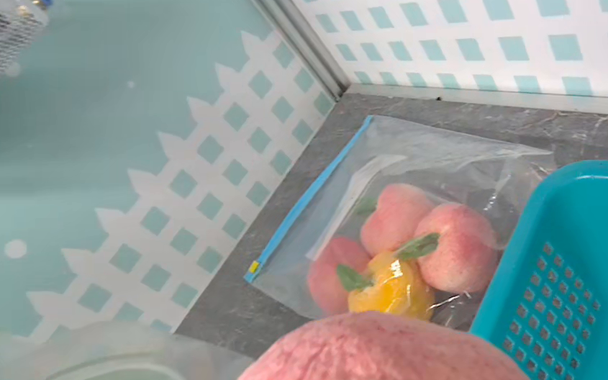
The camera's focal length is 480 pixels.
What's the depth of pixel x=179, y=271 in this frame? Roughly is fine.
Roughly 31 inches

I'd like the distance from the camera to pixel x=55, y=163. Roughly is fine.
Roughly 25 inches

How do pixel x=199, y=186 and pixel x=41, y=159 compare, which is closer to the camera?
Pixel x=41, y=159

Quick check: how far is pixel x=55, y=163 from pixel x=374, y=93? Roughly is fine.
Roughly 17 inches

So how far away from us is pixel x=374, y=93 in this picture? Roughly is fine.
Roughly 29 inches

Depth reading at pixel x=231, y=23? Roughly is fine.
Roughly 30 inches

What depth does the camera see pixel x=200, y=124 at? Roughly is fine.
Roughly 30 inches

